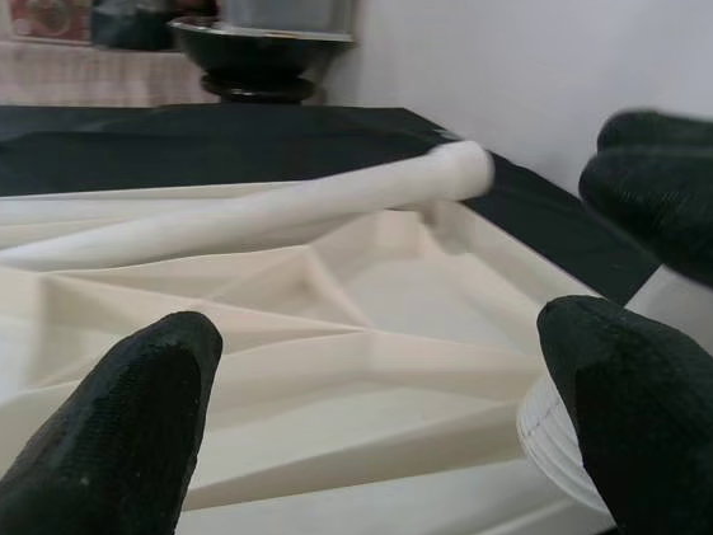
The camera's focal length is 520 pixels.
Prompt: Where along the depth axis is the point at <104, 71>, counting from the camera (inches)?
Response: approximately 46.6 in

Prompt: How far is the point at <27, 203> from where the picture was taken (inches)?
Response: approximately 13.9 in

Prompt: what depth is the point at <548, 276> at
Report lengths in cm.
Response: approximately 37.9 cm

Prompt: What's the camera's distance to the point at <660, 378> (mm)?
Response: approximately 69 mm

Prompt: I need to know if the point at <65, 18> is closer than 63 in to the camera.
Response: yes

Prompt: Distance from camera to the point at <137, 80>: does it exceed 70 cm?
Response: yes

